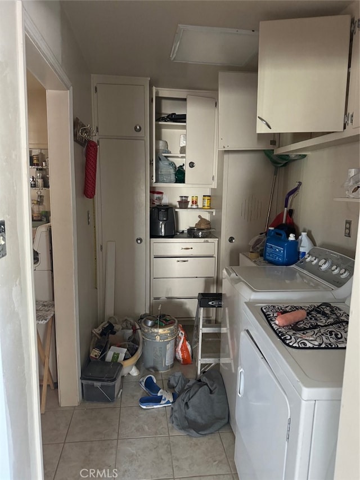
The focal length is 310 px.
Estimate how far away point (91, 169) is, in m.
2.094
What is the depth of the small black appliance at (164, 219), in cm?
288.3
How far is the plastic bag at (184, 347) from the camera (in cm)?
244.3
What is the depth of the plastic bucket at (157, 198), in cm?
316.2
